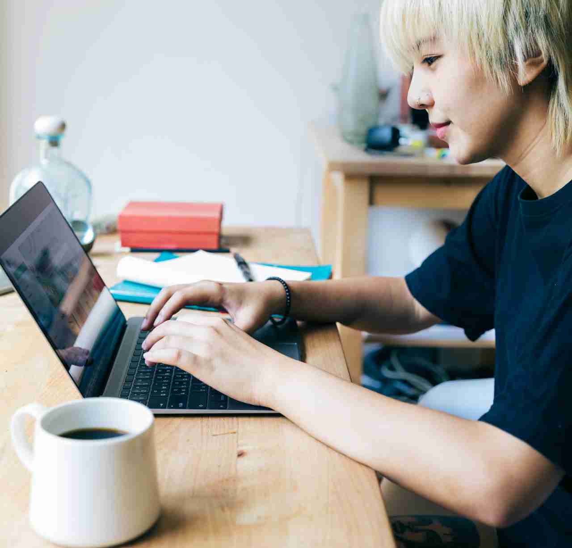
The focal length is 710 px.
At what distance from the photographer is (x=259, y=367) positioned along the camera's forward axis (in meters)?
0.72

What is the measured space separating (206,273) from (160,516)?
63cm

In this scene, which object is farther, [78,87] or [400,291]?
[78,87]

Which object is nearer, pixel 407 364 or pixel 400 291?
pixel 400 291

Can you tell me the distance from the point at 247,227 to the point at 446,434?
1010 millimetres

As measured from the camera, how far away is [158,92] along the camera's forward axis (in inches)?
86.0

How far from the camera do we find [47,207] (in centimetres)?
82

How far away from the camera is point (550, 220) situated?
83 cm

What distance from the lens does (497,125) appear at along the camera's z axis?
0.84m

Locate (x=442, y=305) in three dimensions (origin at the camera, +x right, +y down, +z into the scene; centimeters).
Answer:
(24, 5, 109)

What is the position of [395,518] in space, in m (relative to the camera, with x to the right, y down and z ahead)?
(0.13, 0.30, 0.86)

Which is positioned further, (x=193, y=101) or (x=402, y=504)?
(x=193, y=101)

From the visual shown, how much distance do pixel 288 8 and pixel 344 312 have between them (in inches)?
55.2

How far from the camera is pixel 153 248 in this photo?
1345 millimetres

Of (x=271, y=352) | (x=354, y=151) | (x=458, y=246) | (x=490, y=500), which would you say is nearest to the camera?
(x=490, y=500)

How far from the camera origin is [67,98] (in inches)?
84.8

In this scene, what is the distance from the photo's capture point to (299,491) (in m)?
0.57

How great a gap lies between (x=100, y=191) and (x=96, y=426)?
1825 millimetres

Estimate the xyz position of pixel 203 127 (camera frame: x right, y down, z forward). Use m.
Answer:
(-0.26, -0.46, 2.23)

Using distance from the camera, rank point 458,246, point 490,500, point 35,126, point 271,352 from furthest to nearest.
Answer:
point 35,126 → point 458,246 → point 271,352 → point 490,500

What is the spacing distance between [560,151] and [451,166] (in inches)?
31.8

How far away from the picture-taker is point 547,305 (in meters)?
0.72

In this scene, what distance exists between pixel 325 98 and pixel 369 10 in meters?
0.29
